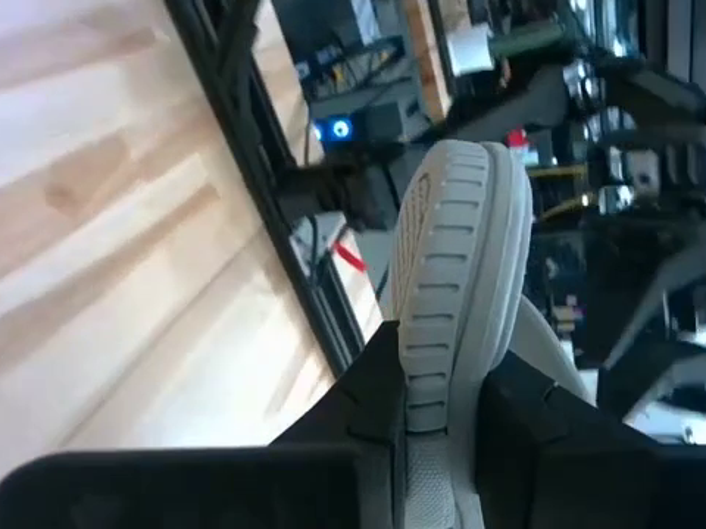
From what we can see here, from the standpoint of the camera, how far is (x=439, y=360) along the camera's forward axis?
0.080 metres

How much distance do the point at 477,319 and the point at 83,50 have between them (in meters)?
0.365

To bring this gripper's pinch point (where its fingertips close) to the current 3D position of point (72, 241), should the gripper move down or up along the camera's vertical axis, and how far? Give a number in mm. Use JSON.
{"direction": "up", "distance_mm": 32}

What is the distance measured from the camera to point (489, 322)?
0.265 ft

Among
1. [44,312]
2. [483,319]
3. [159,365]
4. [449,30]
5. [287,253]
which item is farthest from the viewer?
[449,30]

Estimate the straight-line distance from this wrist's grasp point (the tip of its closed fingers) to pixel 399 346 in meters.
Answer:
0.024

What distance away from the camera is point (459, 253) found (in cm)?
8.1

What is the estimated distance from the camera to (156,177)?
1.271ft

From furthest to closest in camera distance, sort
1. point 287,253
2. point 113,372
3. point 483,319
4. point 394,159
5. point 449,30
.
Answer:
point 449,30
point 287,253
point 394,159
point 113,372
point 483,319

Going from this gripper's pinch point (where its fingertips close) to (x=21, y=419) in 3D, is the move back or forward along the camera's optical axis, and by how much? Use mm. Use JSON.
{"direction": "forward", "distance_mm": 176}

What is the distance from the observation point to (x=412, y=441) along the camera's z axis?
81mm

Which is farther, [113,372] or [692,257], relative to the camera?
[113,372]

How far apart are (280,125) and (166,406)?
303mm

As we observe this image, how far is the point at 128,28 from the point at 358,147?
21.6cm

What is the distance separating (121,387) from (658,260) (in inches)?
13.41

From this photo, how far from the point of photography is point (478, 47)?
1.458m

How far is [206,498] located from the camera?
36 millimetres

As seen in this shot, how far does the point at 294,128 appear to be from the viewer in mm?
567

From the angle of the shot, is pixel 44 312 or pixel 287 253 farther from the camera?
pixel 287 253

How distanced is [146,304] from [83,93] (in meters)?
0.151

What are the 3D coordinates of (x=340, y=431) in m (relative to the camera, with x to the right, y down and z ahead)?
(-0.001, 0.021, 0.062)

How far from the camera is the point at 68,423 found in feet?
1.006

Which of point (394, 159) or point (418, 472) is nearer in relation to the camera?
point (418, 472)

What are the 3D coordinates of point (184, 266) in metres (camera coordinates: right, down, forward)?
(-0.136, 0.002, 0.405)

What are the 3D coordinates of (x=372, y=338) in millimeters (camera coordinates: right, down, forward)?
(4, 15, 95)

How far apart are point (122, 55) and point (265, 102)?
157mm

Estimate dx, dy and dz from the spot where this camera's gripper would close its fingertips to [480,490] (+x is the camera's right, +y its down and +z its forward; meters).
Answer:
(0.003, 0.023, -0.023)
